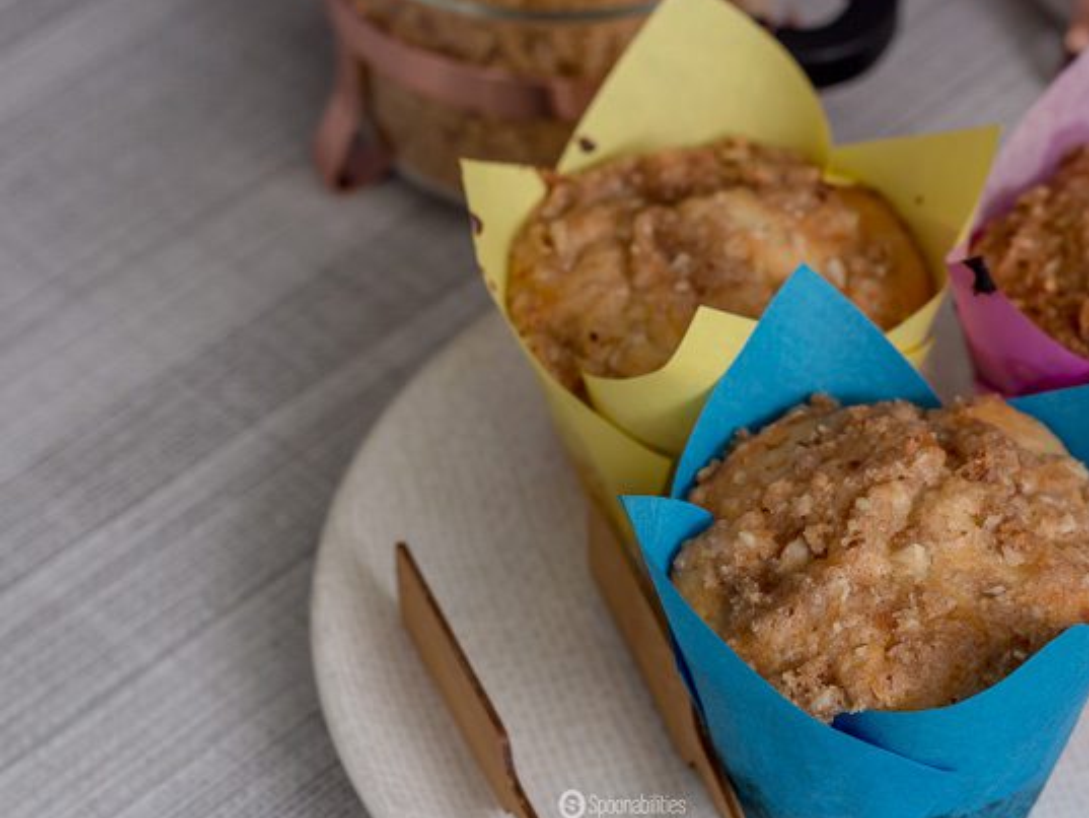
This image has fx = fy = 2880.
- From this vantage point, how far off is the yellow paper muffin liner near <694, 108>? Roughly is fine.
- 493 mm.
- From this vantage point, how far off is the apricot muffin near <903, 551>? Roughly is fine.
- 416 mm.
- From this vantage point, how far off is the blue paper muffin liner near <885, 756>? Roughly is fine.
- 399 mm.
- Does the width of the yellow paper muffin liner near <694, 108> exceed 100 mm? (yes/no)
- No.
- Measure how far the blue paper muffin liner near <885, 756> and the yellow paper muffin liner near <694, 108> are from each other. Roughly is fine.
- 140 mm.
